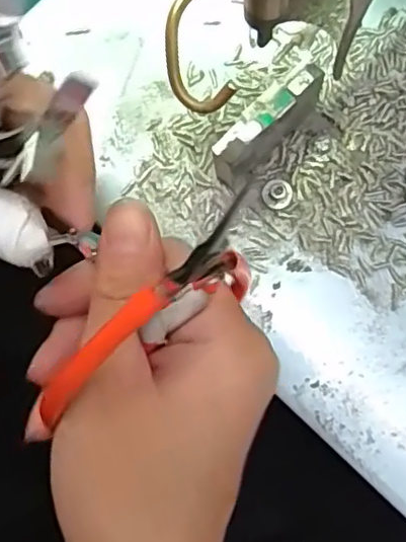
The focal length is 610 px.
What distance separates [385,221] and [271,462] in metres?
0.292

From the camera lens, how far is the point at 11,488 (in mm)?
339

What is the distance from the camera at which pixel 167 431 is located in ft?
0.561

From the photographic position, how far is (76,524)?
17.5 cm

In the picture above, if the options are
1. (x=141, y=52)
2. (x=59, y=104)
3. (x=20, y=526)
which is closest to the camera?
(x=59, y=104)

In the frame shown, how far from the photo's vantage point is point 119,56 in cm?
26.1

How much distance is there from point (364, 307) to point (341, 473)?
26.6 centimetres

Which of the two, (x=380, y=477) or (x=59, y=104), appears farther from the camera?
(x=380, y=477)

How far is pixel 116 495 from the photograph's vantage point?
17.2 cm

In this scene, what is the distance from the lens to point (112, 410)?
0.566 feet

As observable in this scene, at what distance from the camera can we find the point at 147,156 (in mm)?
254

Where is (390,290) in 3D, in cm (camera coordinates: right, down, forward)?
(7.5, 0.7, 24.0)

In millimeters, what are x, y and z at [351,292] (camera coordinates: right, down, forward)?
(60, 8, 242)

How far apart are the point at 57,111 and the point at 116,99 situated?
10.7 cm

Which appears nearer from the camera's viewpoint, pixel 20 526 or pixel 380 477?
pixel 380 477

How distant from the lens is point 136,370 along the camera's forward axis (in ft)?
0.568

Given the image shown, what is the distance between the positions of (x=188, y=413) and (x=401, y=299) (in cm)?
11.1

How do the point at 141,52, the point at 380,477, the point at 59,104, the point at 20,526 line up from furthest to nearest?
the point at 20,526
the point at 141,52
the point at 380,477
the point at 59,104

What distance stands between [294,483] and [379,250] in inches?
11.00

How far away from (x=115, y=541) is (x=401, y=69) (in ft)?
0.673

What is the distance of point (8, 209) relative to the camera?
0.182 m

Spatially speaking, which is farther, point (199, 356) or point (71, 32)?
point (71, 32)

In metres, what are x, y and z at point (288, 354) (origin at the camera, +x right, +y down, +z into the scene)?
(0.034, 0.031, 0.241)
